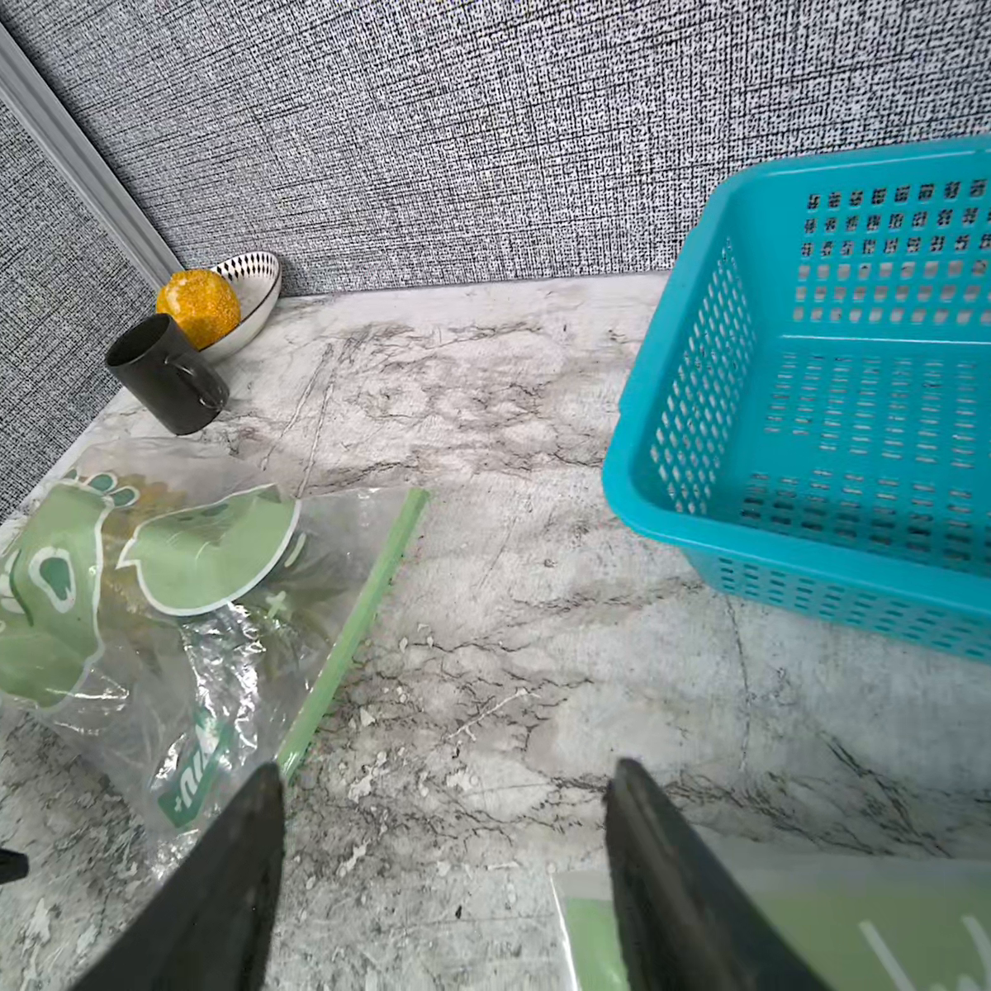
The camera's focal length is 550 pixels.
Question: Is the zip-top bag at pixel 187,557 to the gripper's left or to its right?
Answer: left

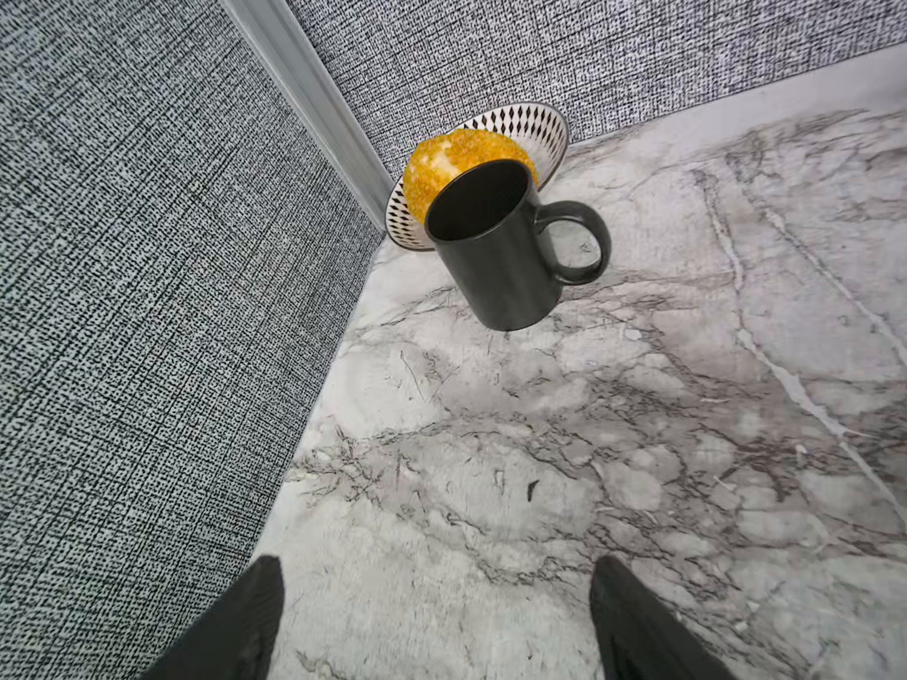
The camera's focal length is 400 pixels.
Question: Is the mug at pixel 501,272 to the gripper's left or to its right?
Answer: right

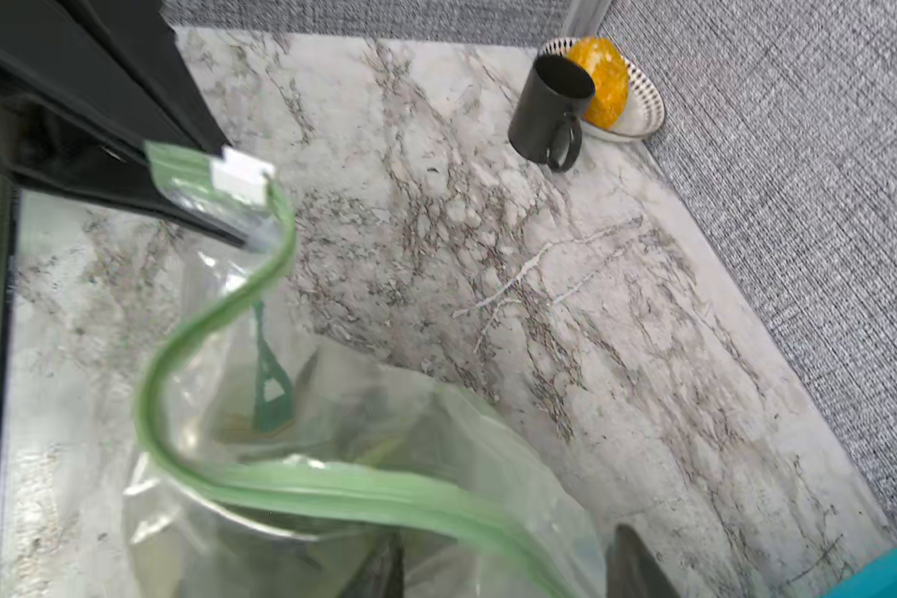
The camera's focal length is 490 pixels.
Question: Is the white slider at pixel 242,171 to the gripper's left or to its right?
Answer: left

